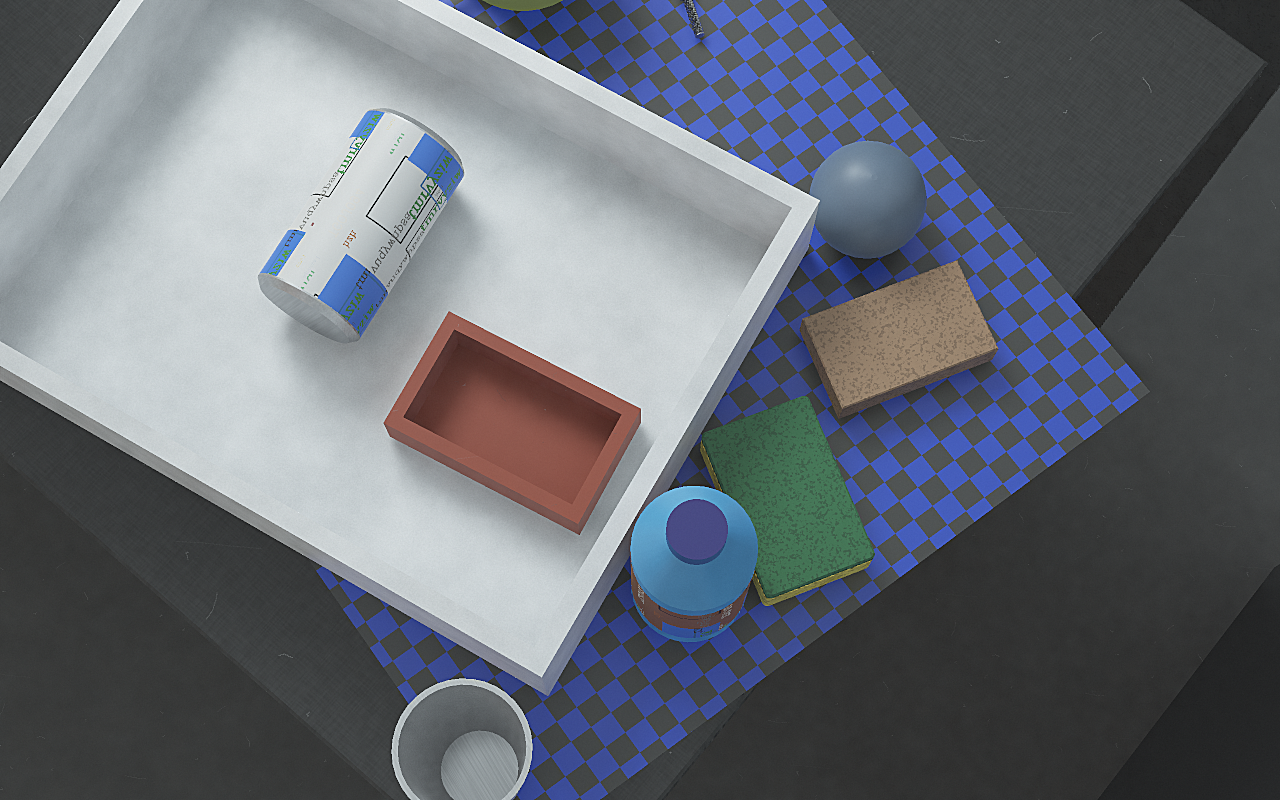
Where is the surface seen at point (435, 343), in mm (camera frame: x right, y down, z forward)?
(-114, -32, 1073)

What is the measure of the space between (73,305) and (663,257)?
34.2 centimetres

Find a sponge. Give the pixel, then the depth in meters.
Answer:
[789,498], 1.052 meters

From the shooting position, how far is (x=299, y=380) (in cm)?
109.8

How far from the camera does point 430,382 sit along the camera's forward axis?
1083 mm

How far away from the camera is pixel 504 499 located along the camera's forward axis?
107.9 cm

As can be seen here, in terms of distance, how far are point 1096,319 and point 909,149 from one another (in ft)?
2.343

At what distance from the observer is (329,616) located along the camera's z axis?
1.064 metres

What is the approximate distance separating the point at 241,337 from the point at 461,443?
143mm

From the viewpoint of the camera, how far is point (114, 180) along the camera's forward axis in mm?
1132

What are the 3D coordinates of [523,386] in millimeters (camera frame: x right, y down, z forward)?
(-66, -8, 1094)

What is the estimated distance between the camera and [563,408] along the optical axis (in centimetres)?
109.1

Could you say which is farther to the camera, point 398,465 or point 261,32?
point 261,32

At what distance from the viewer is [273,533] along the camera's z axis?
1.053 m

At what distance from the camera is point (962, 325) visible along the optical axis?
1087 mm

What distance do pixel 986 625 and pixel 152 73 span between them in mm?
974

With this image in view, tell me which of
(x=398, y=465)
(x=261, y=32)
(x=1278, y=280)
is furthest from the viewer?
(x=1278, y=280)

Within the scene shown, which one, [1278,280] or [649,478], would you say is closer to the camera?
[649,478]

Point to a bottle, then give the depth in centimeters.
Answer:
(692, 563), 93.5 centimeters
